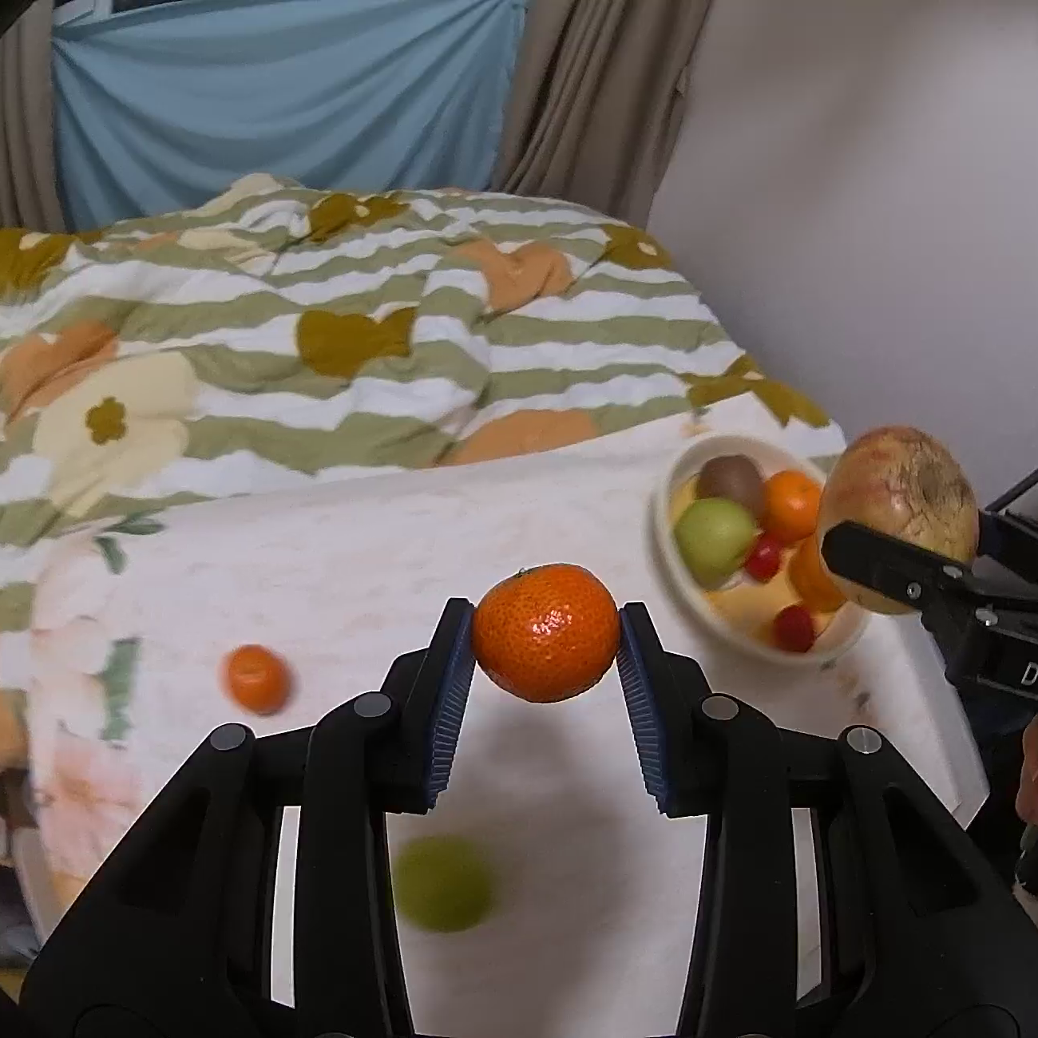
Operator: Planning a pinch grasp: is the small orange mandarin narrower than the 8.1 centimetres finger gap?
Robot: yes
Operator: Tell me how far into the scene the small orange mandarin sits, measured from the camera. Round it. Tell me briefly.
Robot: About 10 centimetres from the camera.
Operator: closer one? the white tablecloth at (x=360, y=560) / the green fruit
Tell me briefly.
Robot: The green fruit sits closer.
